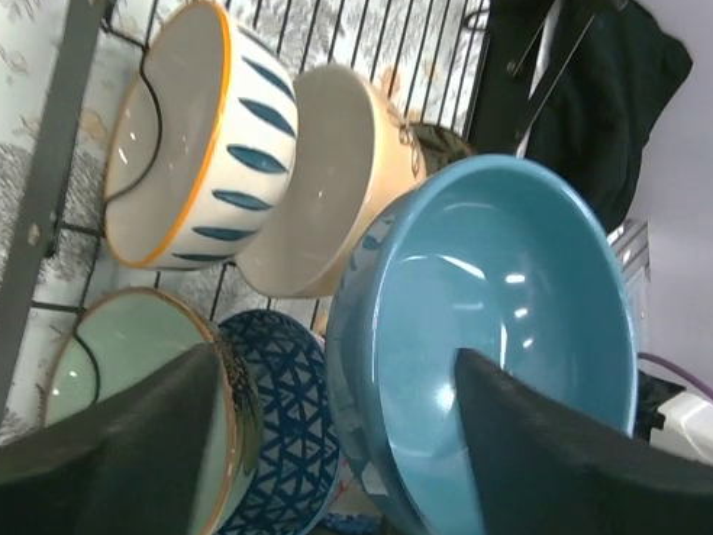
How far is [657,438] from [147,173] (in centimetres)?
43.0

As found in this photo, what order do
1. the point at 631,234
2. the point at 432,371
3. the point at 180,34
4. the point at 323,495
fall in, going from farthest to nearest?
1. the point at 631,234
2. the point at 323,495
3. the point at 180,34
4. the point at 432,371

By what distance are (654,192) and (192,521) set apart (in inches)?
28.54

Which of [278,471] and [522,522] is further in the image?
[278,471]

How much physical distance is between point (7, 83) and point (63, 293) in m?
0.099

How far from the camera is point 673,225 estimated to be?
0.712 m

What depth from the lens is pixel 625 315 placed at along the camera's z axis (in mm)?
192

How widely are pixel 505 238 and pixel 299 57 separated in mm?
212

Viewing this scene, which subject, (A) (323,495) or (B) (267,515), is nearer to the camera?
(A) (323,495)

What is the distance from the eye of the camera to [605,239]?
0.189 m

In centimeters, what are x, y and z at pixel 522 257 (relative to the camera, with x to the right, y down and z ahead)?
(5.8, -0.3, 20.0)

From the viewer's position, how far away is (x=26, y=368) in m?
0.267

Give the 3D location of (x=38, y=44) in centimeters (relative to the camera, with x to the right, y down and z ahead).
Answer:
(-14.4, -10.1, 25.4)

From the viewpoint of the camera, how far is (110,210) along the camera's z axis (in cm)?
26.1

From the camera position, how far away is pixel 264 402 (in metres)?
0.329

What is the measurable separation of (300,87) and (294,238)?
0.076 m

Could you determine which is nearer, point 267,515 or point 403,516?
point 403,516

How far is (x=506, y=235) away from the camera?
7.66 inches

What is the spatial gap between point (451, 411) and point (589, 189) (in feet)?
1.318

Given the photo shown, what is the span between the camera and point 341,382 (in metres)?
0.143

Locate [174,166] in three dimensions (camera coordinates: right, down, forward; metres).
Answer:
(-0.086, -0.048, 0.267)

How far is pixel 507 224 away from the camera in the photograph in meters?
0.192

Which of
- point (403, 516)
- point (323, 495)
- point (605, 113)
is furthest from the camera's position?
point (605, 113)
